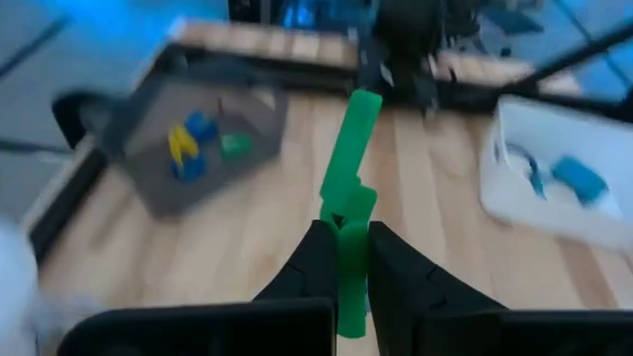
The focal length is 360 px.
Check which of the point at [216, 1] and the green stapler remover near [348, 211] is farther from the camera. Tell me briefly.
It would be the point at [216, 1].
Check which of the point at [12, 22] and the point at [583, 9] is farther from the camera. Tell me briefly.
It would be the point at [583, 9].
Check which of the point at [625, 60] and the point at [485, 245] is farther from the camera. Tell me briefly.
It would be the point at [625, 60].
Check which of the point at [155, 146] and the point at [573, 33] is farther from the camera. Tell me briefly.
It would be the point at [573, 33].
